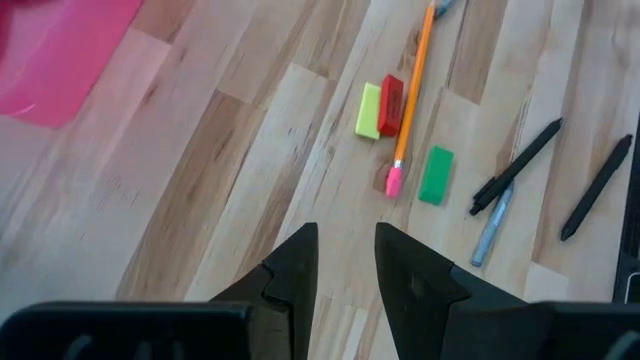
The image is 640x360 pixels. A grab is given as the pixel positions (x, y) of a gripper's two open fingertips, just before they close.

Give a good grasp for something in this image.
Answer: [[354, 100], [410, 120]]

